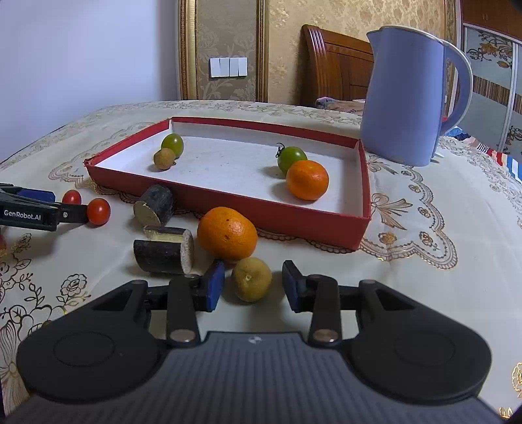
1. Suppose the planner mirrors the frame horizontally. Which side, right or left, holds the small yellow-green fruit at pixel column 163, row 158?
Right
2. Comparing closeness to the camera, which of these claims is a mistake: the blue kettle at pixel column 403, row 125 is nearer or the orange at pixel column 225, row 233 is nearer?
The blue kettle is nearer
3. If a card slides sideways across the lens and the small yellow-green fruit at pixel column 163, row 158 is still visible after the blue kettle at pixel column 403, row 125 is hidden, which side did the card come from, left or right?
Right
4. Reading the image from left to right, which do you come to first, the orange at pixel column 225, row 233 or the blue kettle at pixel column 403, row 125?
The orange
